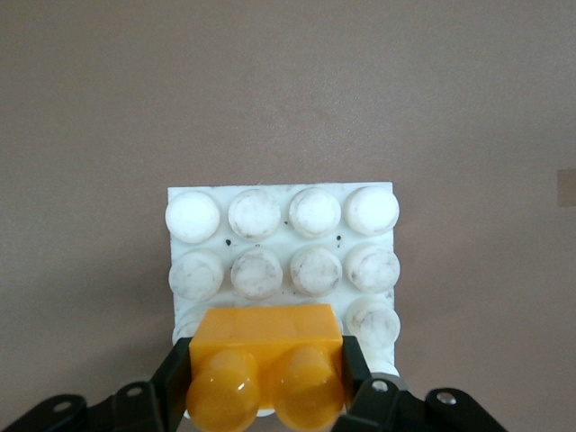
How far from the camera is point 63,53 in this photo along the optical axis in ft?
0.617

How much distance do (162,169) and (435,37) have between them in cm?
17.8

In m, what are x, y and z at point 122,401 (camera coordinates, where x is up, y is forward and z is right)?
(-0.056, 0.106, -0.052)

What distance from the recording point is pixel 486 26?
208 millimetres

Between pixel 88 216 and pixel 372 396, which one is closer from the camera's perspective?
pixel 372 396

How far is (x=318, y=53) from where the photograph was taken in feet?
0.657

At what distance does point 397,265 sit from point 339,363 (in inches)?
2.47

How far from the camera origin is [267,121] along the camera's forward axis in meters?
0.199

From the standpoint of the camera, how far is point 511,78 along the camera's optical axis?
0.212 metres

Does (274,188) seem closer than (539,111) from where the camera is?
Yes

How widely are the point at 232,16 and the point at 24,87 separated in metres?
0.119

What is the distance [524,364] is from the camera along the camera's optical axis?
223 mm

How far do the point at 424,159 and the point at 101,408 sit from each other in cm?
19.7

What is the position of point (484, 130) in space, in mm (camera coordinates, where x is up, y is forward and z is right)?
(54, 212, 119)

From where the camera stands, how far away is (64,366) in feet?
0.646

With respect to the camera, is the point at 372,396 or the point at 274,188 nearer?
the point at 372,396

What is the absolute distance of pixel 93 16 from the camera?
18.8cm
